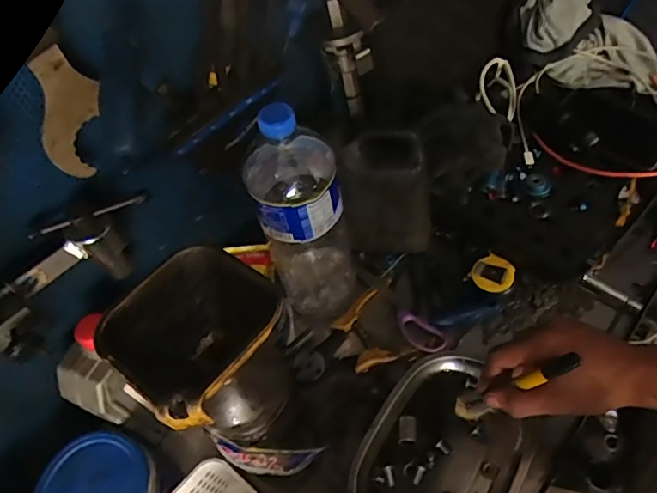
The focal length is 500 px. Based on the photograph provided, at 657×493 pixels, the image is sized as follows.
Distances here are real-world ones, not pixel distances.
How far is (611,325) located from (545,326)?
20.0 cm

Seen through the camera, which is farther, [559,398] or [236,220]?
[236,220]

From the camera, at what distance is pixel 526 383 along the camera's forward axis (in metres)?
0.430

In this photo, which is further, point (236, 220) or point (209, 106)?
point (236, 220)

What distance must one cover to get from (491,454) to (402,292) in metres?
0.217

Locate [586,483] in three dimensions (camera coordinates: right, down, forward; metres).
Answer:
(0.602, 0.553, 1.144)

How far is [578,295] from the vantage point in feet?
1.991

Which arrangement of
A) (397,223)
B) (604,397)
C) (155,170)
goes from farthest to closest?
(397,223) → (155,170) → (604,397)

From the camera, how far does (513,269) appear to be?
61.3 cm

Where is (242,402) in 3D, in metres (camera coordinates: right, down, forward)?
(-0.060, 0.110, 0.364)

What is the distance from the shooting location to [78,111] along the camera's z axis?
1.282 feet

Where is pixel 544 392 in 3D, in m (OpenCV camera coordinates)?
(0.187, 0.126, 0.423)

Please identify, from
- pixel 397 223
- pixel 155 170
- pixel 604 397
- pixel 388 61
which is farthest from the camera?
pixel 397 223

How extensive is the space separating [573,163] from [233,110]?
0.435m

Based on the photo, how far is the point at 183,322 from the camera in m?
0.347

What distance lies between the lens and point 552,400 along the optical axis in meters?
0.424

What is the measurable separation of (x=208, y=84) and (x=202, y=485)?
37.0 cm

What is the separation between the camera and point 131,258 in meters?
0.510

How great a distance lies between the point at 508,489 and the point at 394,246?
1.026 feet

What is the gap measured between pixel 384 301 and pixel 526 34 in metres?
0.460

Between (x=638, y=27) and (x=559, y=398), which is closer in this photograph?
(x=559, y=398)

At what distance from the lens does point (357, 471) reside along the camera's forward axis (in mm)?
523

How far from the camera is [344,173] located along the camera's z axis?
0.595 m
